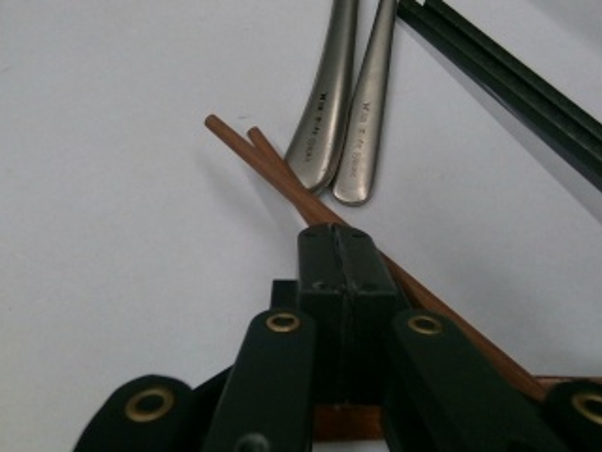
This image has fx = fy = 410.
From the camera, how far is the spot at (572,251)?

11.4 cm.

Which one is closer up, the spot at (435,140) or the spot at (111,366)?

The spot at (111,366).

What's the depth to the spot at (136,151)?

14.4 cm.

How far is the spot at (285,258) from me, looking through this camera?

12.0 cm.

